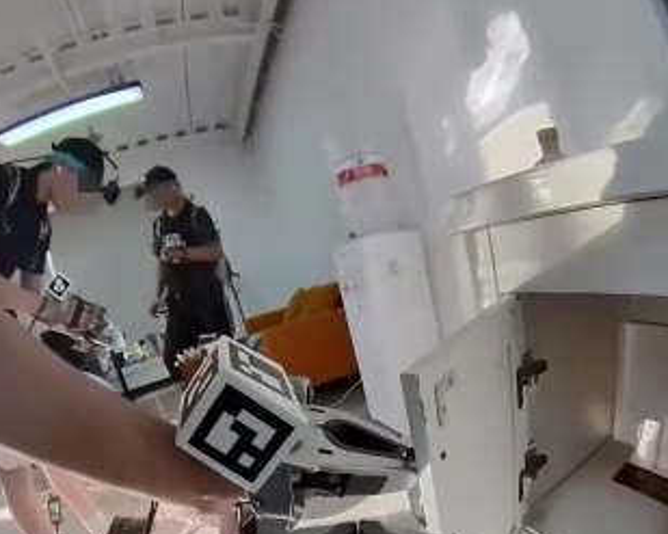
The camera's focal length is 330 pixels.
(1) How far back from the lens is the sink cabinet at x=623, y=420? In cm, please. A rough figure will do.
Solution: 57 centimetres.
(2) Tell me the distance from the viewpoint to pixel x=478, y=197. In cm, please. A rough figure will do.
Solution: 39 centimetres.
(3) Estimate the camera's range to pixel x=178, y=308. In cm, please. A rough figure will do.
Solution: 198 centimetres.
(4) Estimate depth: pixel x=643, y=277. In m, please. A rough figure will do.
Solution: 0.24 metres.
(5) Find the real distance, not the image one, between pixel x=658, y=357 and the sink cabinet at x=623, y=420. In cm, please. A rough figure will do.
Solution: 19 centimetres.
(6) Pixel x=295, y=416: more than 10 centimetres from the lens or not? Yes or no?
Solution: Yes.
